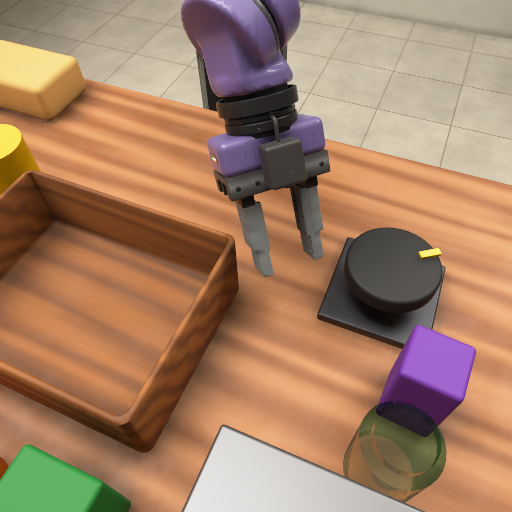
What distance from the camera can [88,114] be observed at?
717 millimetres

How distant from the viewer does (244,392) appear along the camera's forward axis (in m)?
0.446

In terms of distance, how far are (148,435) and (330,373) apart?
0.182 meters

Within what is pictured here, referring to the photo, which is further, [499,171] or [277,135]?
[499,171]

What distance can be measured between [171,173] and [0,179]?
20.9 centimetres

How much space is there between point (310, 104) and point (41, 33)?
158.0 centimetres

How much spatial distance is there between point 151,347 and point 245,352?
0.096 meters

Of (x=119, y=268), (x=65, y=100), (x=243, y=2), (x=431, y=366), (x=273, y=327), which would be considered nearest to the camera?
(x=243, y=2)

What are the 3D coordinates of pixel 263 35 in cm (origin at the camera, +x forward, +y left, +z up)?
(33.5, -0.5, 16.2)

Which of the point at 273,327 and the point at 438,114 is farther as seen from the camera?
the point at 438,114

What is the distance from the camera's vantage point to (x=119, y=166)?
644 mm

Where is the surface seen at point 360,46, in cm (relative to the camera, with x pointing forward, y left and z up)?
(236.7, -54.2, 108.6)

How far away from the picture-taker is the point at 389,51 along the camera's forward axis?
2.333 metres

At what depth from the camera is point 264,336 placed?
48.2 cm

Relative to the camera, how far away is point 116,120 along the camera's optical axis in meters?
0.707

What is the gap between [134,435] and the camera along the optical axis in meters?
0.368

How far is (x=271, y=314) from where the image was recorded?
0.497 m

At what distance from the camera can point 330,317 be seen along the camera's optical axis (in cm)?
48.1

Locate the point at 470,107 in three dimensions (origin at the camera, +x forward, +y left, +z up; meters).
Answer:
(2.043, -0.960, 0.664)

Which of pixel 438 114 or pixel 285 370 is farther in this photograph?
pixel 438 114

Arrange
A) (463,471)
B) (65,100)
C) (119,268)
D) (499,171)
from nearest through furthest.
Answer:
(463,471), (119,268), (65,100), (499,171)

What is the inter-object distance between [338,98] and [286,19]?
187.2 centimetres

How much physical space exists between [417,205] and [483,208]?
3.26 inches
